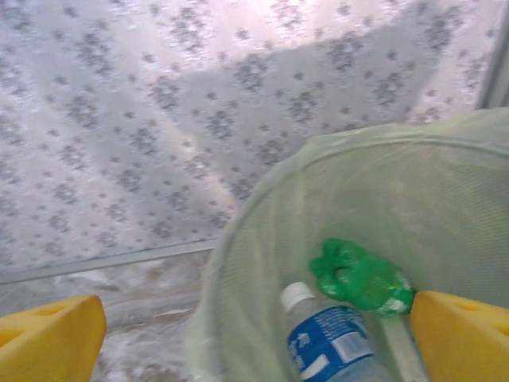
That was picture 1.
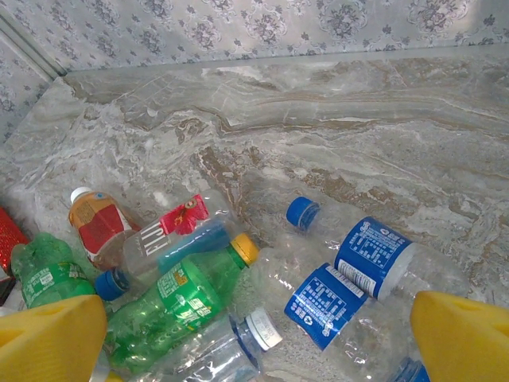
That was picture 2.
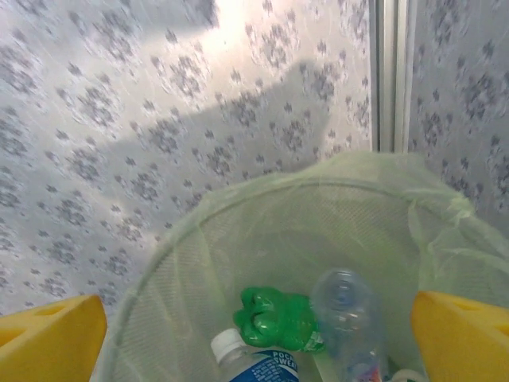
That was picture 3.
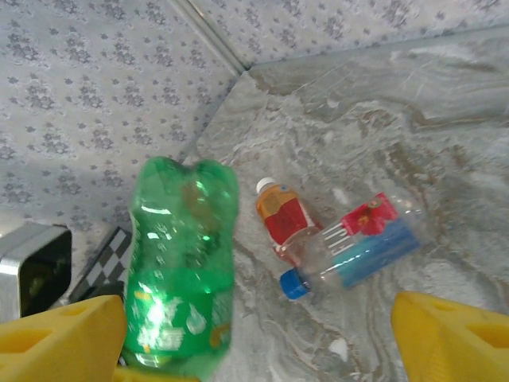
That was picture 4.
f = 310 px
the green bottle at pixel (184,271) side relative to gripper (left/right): left
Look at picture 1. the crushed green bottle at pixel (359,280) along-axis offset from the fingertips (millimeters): 169
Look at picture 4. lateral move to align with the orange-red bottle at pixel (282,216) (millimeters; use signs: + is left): -32
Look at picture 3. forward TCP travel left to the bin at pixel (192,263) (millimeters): 155
